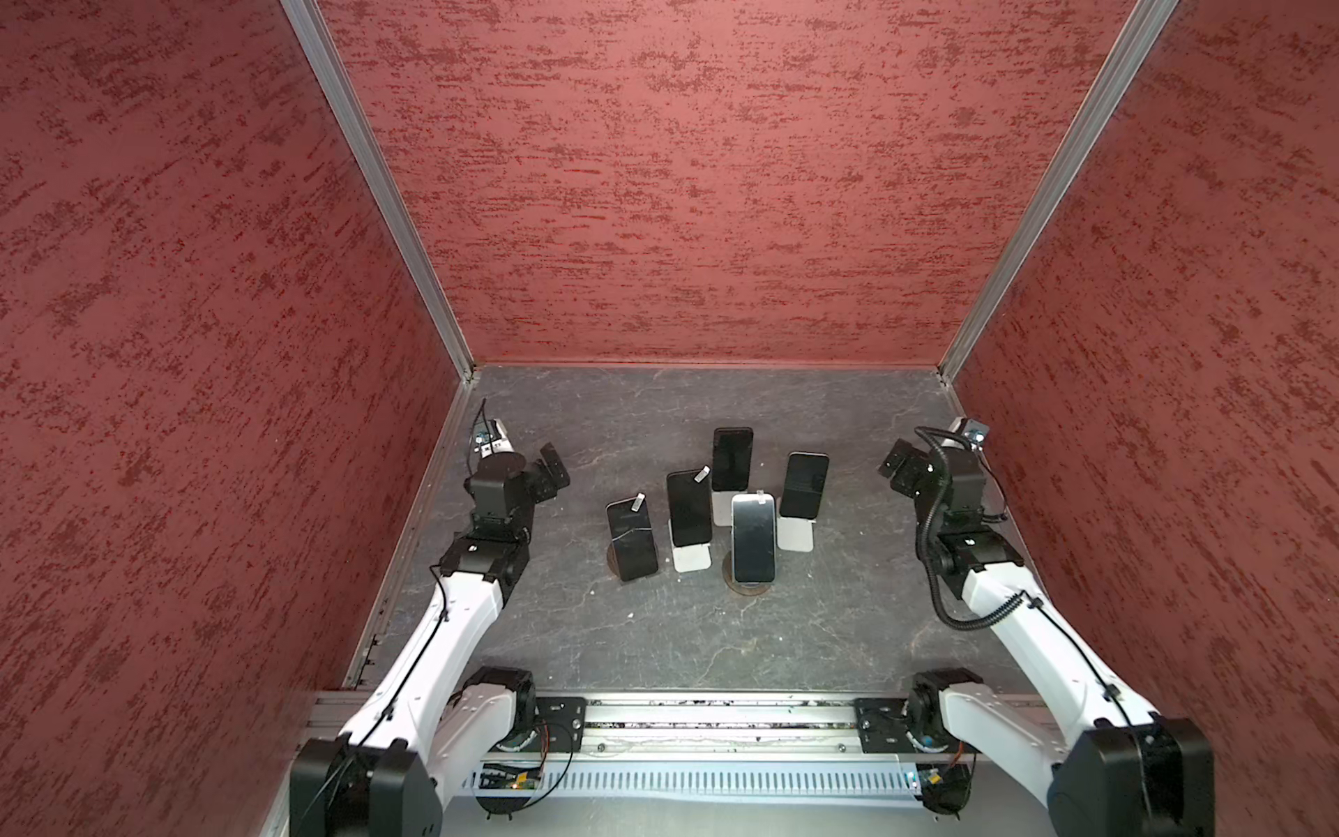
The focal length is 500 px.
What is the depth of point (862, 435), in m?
1.12
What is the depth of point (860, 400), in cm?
117.6
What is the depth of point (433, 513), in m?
0.99
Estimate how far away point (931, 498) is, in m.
0.62
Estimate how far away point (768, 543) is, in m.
0.85
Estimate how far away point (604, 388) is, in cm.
120.2
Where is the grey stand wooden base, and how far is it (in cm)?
(743, 589), 88.7 cm
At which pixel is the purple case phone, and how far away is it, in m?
(630, 528), 0.854 m
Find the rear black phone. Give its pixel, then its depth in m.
(732, 449), 1.096 m
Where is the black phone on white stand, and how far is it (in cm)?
(692, 485), 84.6 cm
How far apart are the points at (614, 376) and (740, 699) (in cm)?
73.3
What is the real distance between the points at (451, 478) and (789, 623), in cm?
71.9
